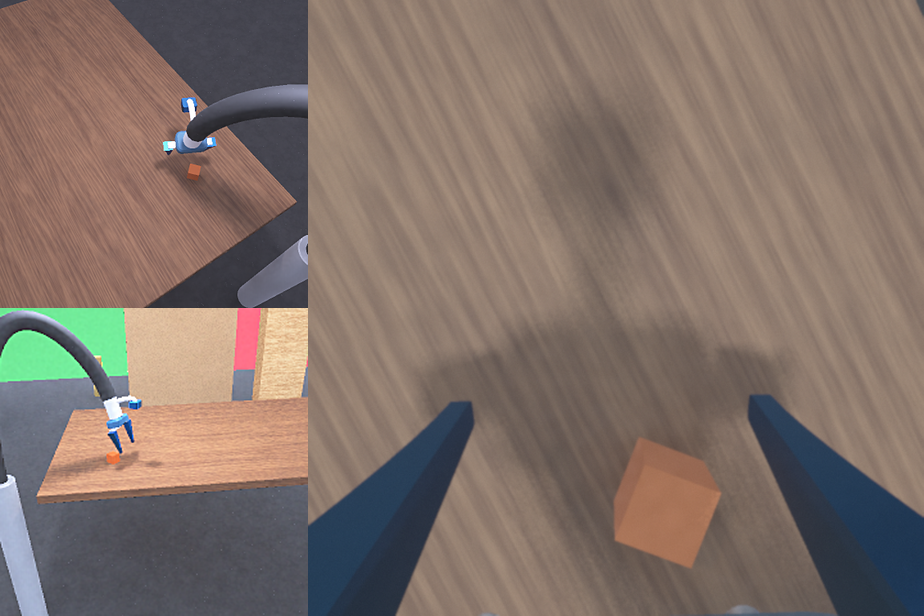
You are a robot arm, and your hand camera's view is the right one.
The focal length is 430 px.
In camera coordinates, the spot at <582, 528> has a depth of 7.9 inches.
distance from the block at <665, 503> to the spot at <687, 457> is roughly 1.3 inches
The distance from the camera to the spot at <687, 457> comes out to 7.7 inches.
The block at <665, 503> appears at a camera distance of 6.6 inches.
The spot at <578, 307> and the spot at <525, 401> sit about 1.9 inches from each other.
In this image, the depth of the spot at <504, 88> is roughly 7.5 inches.
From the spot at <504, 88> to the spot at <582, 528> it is 7.9 inches.
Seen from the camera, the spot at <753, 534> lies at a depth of 7.9 inches.
